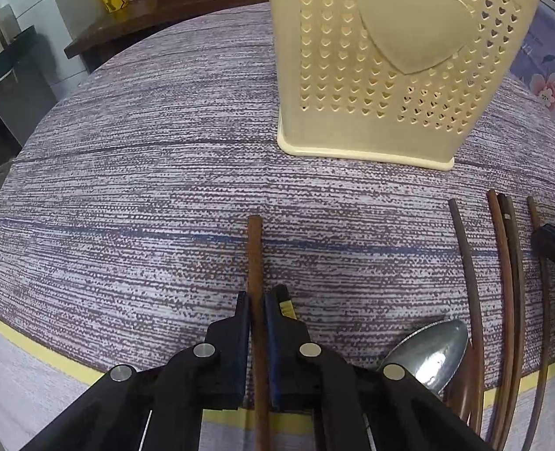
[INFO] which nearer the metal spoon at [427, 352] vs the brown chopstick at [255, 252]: the metal spoon
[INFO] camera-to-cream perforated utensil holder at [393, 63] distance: 10 centimeters
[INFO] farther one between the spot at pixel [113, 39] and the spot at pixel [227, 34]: the spot at pixel [113, 39]
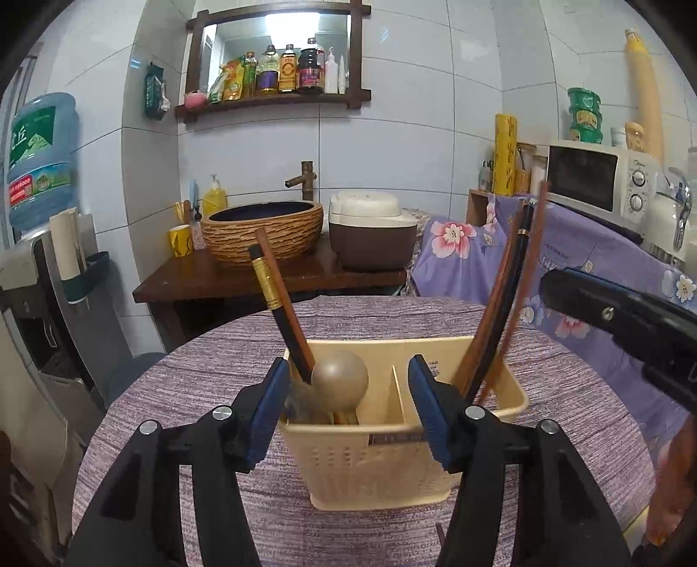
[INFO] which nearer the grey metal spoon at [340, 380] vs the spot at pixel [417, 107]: the grey metal spoon at [340, 380]
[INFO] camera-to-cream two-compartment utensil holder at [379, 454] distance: 13 centimeters
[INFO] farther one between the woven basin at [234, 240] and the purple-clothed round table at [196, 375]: the woven basin
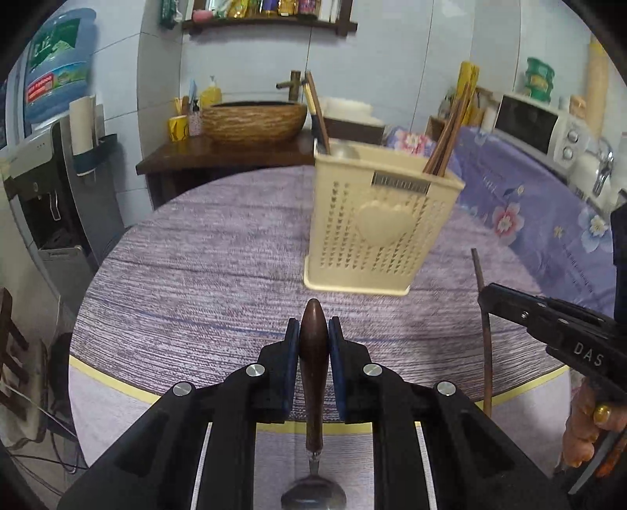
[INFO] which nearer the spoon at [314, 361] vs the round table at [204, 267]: the spoon
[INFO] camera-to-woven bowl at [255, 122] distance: 61 centimeters
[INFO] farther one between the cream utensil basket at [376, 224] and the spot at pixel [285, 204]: the spot at pixel [285, 204]
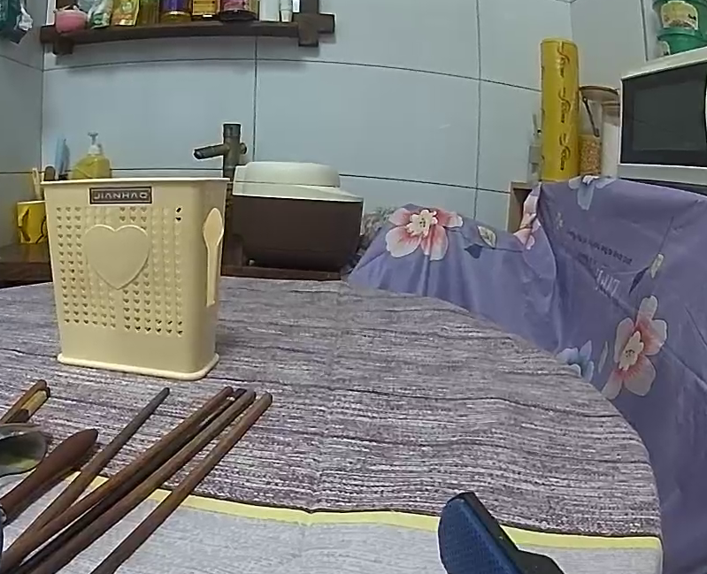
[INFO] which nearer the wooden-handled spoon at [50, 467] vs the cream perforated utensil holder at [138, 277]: the wooden-handled spoon
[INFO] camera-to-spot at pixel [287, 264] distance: 94 centimeters
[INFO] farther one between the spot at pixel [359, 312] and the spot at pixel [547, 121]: the spot at pixel [547, 121]
